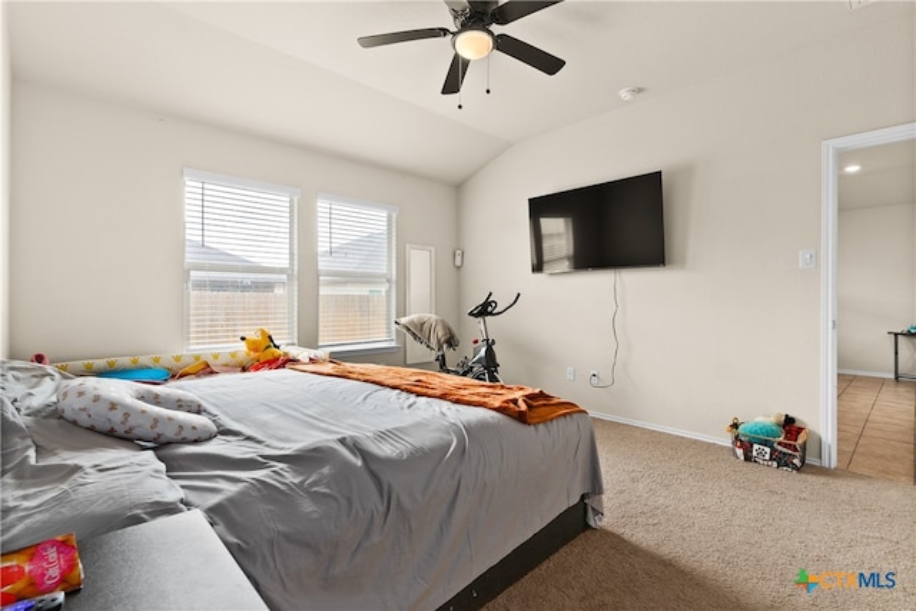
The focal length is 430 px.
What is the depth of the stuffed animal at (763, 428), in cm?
286.5
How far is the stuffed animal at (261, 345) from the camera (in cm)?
347.9
